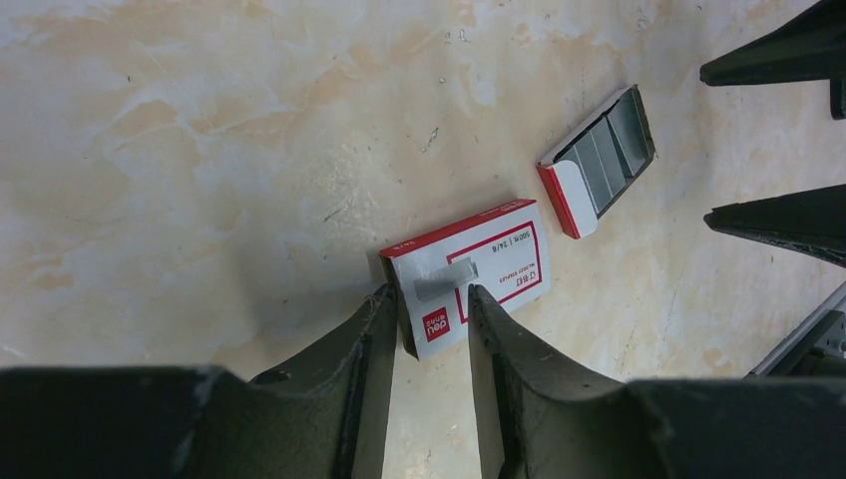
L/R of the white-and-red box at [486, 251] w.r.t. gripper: right
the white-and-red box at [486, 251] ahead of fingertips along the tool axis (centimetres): 1.8
